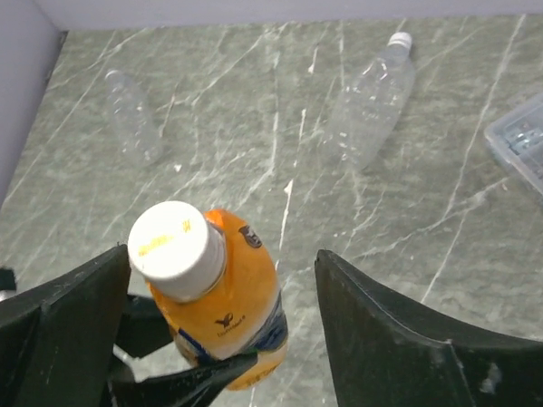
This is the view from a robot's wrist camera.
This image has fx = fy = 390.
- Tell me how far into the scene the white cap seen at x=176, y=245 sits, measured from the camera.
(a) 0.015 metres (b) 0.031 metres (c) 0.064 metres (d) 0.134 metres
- (d)
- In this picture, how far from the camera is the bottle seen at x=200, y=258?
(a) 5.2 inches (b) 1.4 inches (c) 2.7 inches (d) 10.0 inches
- (a)
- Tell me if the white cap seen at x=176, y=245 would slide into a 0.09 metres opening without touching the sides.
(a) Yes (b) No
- (a)
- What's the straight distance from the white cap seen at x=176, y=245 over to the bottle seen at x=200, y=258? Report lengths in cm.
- 1.0 centimetres.
